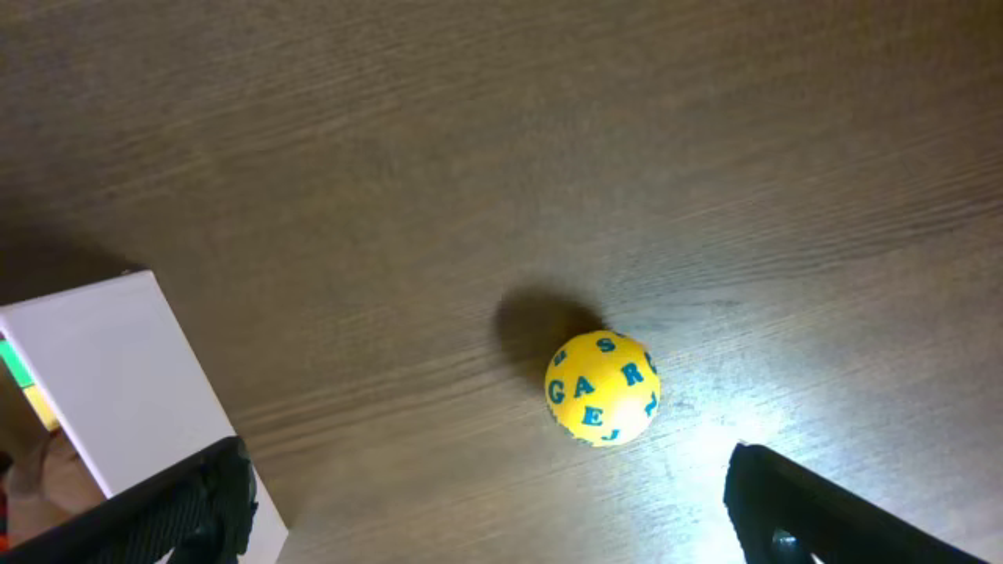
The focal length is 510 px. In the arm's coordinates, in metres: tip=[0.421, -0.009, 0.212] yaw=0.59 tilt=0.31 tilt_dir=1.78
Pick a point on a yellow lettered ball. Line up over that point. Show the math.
Yellow lettered ball: pixel (601, 384)
Spot straight below the gripper: (456, 287)
Error right in the image ≈ 0.073 m
Error up in the image ≈ -0.044 m
Image right, in the arm's axes = (cos(yaw), sin(yaw)) = (cos(0.59), sin(0.59)) = (0.831, 0.556)
Image up, in the arm's axes = (-sin(yaw), cos(yaw)) = (-0.556, 0.831)
Move = error right × image right + error up × image up = 0.073 × (0.831, 0.556) + (-0.044) × (-0.556, 0.831) = (0.085, 0.004) m
Target = tip + move = (0.421, -0.009) + (0.085, 0.004) = (0.506, -0.005) m
Length of the move = √(0.085² + 0.004²) = 0.085 m
Lined up to begin with (within 0.02 m)? 0.085 ≥ 0.02, so no
